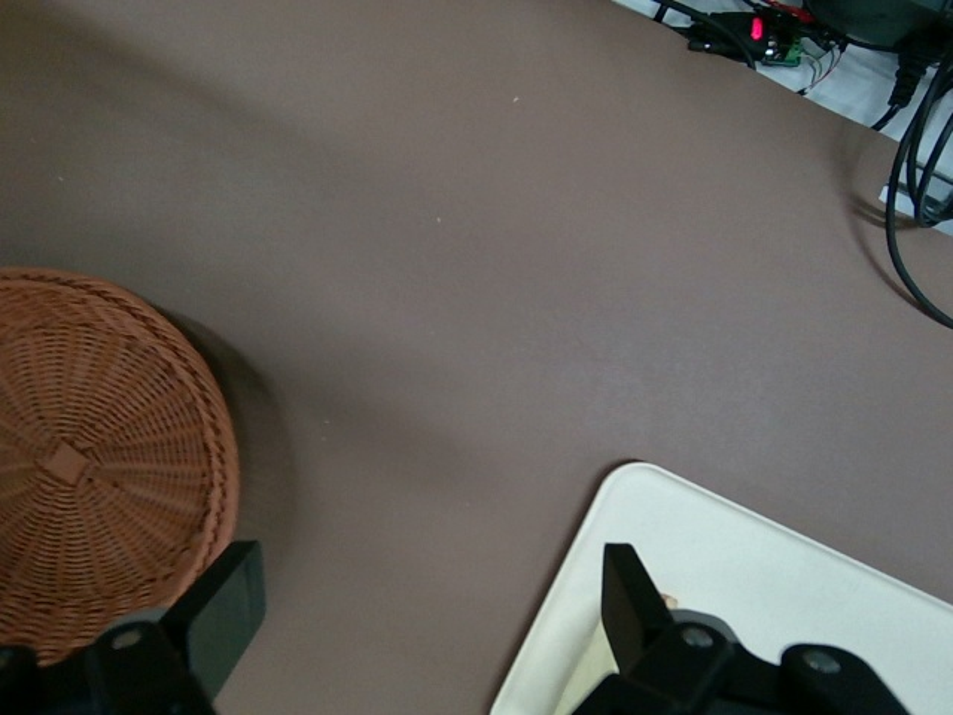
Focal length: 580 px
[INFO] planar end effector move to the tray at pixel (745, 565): Right 22.8 centimetres, down 15.8 centimetres
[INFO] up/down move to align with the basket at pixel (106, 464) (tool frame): Down 7.1 centimetres
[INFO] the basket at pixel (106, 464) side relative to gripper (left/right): Left
